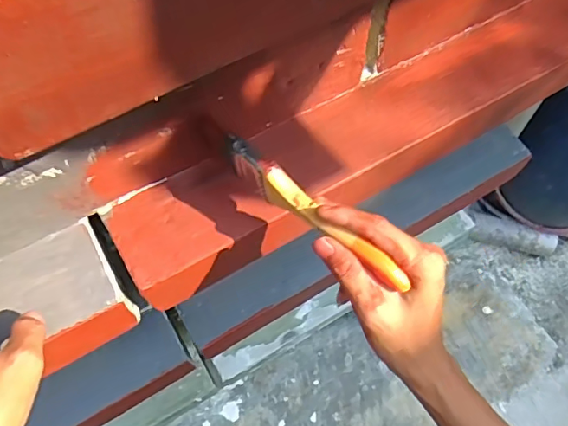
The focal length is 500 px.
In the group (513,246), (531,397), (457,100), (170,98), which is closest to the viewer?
(170,98)

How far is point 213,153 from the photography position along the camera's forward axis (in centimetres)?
42.3

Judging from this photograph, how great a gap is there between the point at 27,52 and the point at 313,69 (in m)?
0.286

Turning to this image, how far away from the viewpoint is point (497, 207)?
149.1 centimetres

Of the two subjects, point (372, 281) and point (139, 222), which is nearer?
point (372, 281)

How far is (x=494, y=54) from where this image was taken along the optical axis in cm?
52.0

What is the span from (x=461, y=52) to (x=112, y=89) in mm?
411

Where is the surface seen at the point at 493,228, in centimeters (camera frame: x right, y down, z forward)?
(66.2, 4.8, 154.1)

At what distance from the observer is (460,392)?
0.354 meters

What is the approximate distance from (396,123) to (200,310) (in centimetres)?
37.8

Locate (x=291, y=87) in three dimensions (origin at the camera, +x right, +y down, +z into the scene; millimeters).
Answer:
(7, -112, 446)

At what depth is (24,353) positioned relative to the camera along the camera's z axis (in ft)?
1.052

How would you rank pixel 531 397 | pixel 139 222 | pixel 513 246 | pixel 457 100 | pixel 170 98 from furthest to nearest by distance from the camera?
1. pixel 513 246
2. pixel 531 397
3. pixel 457 100
4. pixel 139 222
5. pixel 170 98

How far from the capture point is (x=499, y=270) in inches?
60.95

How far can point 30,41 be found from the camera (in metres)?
0.189

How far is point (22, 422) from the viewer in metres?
0.309

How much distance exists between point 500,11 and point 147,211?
42.5cm

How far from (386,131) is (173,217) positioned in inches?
8.45

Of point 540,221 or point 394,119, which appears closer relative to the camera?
point 394,119

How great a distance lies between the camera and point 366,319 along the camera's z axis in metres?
0.343

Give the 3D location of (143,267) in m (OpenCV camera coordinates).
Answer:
(-0.118, 0.046, 0.431)

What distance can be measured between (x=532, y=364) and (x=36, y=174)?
1.421 meters

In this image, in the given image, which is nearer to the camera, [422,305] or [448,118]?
[422,305]
